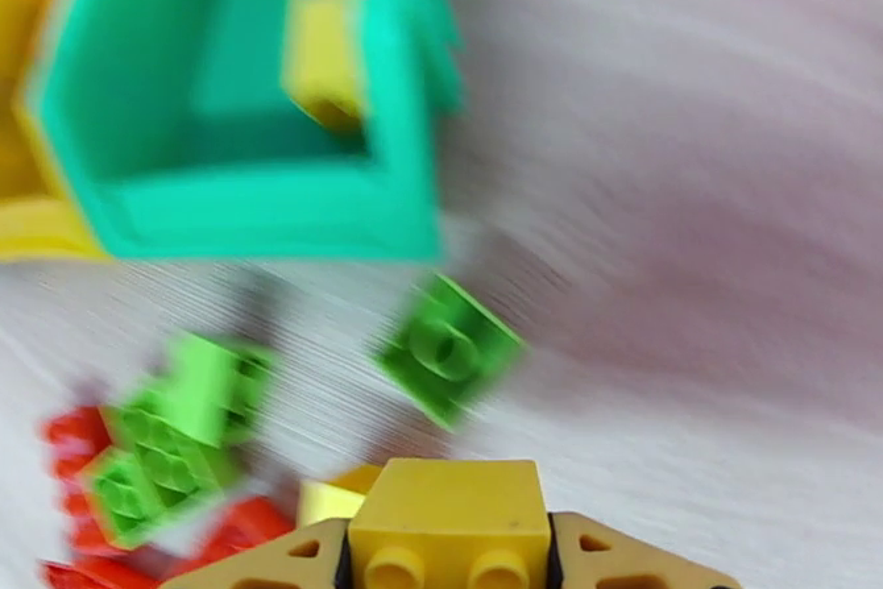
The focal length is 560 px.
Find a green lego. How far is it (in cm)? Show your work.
Location: (451, 347)
Edges: (407, 393), (484, 308)
Apparent size = √((484 − 407)² + (393 − 308)²) = 115 px
Actual size ≈ 3.1 cm
Distance = focal length × actual size / apparent size = 560 × 3.1 / 115 = 15.1 cm
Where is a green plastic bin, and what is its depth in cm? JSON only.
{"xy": [187, 156], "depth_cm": 19.6}
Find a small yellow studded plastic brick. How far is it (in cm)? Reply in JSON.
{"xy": [448, 536], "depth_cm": 7.6}
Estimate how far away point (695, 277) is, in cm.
15.6
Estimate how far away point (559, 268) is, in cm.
16.6
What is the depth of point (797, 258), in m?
0.15
